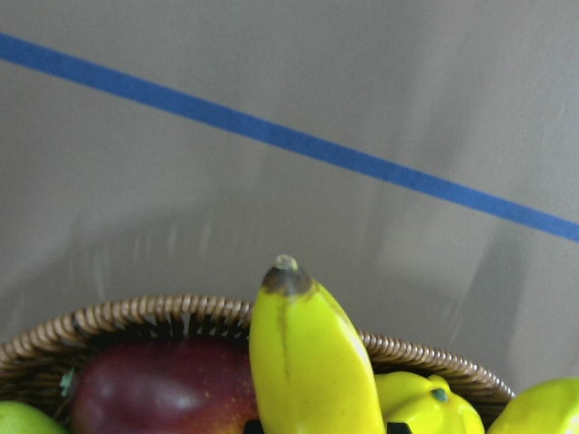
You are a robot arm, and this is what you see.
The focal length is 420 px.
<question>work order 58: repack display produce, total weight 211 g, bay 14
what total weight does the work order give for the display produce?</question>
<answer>the work order gives a total weight of 211 g.</answer>
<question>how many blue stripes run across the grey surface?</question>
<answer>just one</answer>
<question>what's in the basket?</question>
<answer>there's a banana, a big dark red fruit, something green on the left, and a couple of other yellow pieces that look like fruit or veg.</answer>
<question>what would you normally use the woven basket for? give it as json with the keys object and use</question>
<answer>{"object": "woven basket", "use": "holding or carrying things"}</answer>
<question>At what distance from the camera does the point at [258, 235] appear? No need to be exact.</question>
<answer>Around 8 inches.</answer>
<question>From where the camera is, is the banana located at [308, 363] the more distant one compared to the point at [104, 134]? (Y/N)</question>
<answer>N</answer>
